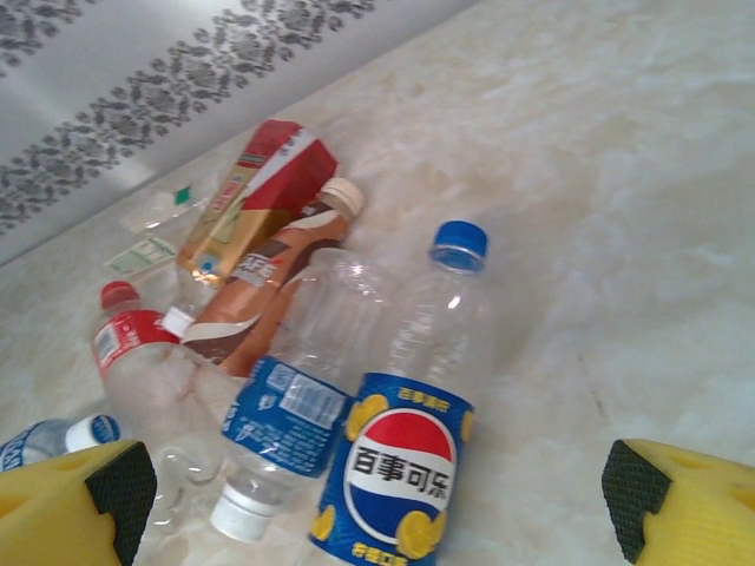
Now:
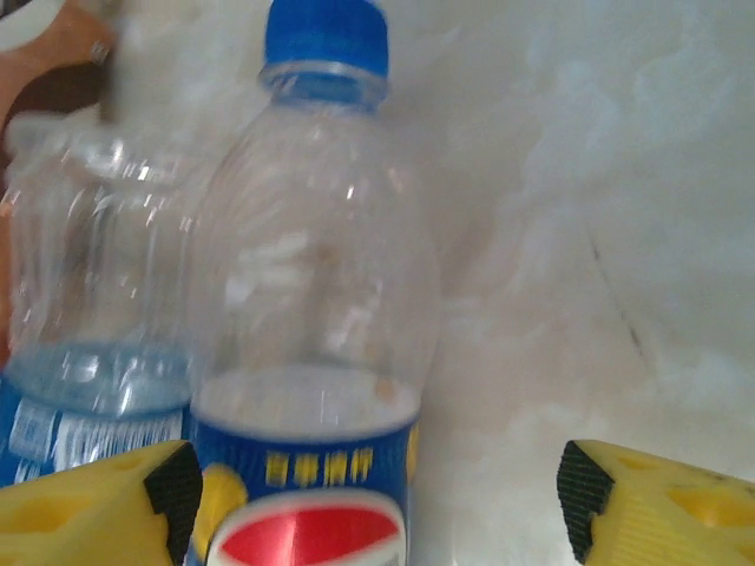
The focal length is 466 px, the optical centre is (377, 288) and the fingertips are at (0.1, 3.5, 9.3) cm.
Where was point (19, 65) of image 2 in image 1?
[311, 235]
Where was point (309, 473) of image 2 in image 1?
[418, 400]
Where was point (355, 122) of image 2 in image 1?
[468, 278]
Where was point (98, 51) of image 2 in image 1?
[341, 236]
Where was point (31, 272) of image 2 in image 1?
[300, 314]
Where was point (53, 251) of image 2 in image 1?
[316, 306]
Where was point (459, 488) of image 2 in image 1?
[487, 488]
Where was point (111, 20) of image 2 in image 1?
[350, 226]
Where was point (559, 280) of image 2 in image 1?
[560, 370]
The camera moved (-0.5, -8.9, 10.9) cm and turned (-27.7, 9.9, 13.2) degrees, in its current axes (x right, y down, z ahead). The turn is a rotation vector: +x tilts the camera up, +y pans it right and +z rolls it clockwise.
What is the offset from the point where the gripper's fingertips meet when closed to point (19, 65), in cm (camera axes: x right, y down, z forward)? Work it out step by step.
Same point in image 1: (311, 235)
Lens distortion: small
With the camera's turn undone = (311, 235) rotated by (27.7, -9.9, -13.2) degrees = (160, -3)
Shift in x = 160 − 19 = 141 px
Pixels from centre = 160 − 377 = -217 px
Depth = (focal length × move right − pixels from centre × move ahead) ÷ shift = (466 × (-0.5) − (-217) × 10.9) ÷ 141 = (-233 − (-2365.3)) ÷ 141 = 2132.3 ÷ 141 = 15.1 cm
Right of the camera ≈ -11.7 cm
Down from the camera ≈ -7.4 cm
Offset = (right, down, depth) − fingertips = (-11.7, -7.4, 15.1) − (0.1, 3.5, 9.3) = (-11.8, -10.9, 5.8) cm
Between the fingers? no
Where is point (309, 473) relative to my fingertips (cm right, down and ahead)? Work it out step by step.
Same point in image 1: (418, 400)
Lens distortion: small
With the camera's turn undone = (418, 400) rotated by (27.7, -9.9, -13.2) degrees = (334, 169)
Shift in y = 169 − 473 = -304 px
Pixels from centre = 169 − 288 = -119 px
Depth = (focal length × move down − pixels from centre × move ahead) ÷ shift = (466 × (-8.9) − (-119) × 10.9) ÷ (-304) = (-4147.4 − (-1297.1)) ÷ (-304) = -2850.3 ÷ (-304) = 9.4 cm
Right of the camera = (x − centre x) × depth ÷ focal length = (309 − 377) × 9.4 ÷ 466 = -1.4 cm
Down from the camera = (y − centre y) × depth ÷ focal length = (473 − 288) × 9.4 ÷ 466 = 3.7 cm
Offset = (right, down, depth) − fingertips = (-1.4, 3.7, 9.4) − (0.1, 3.5, 9.3) = (-1.5, 0.2, 0.1) cm
Between the fingers? yes
